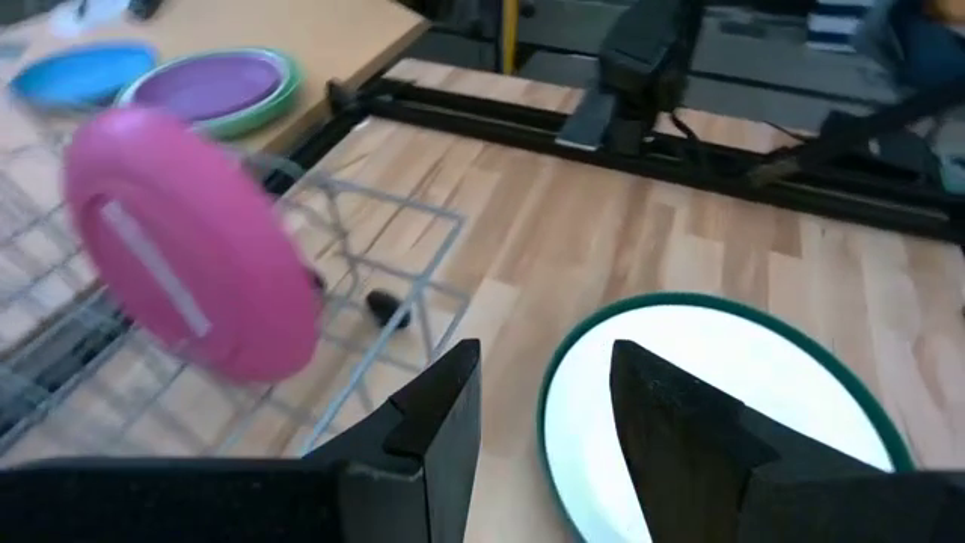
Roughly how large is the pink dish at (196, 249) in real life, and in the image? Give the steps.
Real size ≈ 18.0 cm
Edges: (113, 109), (266, 381)
Size in pixels = √((266 − 113)² + (381 − 109)²) = 312 px
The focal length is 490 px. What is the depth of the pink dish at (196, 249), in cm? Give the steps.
Distance = focal length × real size ÷ size in pixels = 490 × 18.0 ÷ 312 = 28.3 cm
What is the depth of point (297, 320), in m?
0.29
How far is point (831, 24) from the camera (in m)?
2.26
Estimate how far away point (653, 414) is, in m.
0.08
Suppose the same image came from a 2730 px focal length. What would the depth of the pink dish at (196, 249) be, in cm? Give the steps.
Distance = focal length × real size ÷ size in pixels = 2730 × 18.0 ÷ 312 = 157.5 cm
